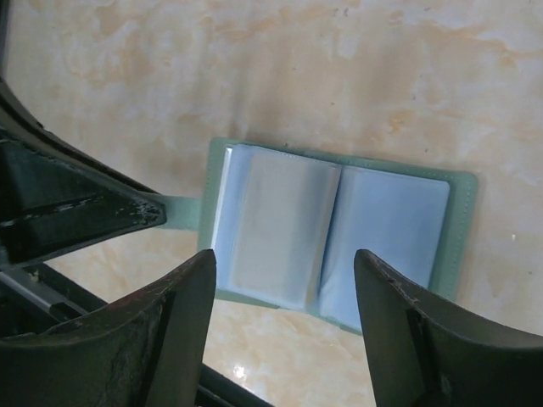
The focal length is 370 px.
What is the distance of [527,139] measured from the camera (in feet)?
0.571

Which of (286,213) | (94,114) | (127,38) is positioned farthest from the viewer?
(94,114)

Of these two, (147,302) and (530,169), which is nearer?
(147,302)

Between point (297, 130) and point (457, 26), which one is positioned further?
point (297, 130)

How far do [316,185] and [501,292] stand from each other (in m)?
0.116

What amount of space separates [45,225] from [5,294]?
28.0 cm

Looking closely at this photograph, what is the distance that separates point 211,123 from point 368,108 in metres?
0.116

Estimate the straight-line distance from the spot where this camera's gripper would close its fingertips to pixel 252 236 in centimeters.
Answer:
8.6

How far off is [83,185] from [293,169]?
0.115 metres

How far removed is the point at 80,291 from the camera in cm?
36.4

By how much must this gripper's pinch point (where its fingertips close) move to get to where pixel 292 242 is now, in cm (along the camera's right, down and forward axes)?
(0.8, 0.3, 8.3)

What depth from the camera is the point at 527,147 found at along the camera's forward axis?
0.572 ft

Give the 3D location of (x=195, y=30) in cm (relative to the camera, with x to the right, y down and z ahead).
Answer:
(-5.5, -12.7, 27.3)

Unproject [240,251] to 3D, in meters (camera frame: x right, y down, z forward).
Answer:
(-0.019, 0.030, 0.235)

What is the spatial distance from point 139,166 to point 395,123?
20.8cm

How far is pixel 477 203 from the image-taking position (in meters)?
0.187

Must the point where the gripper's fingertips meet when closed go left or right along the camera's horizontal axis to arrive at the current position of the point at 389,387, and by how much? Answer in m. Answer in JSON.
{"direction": "right", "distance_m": 0.027}

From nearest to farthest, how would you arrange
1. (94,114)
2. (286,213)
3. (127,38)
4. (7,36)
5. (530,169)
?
(530,169) → (286,213) → (127,38) → (94,114) → (7,36)

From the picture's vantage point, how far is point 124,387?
2.71 inches

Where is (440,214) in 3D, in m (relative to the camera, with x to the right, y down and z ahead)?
(0.093, 0.006, 0.195)

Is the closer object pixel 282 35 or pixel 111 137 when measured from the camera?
pixel 282 35

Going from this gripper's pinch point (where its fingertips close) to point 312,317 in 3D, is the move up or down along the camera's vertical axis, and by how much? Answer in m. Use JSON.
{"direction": "down", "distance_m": 0.053}

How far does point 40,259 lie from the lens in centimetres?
19.8

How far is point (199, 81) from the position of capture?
0.899 feet

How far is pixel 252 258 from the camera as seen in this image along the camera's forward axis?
0.234 metres

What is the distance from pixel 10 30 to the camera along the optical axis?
0.390m

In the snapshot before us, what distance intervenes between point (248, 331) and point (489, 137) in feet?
0.652
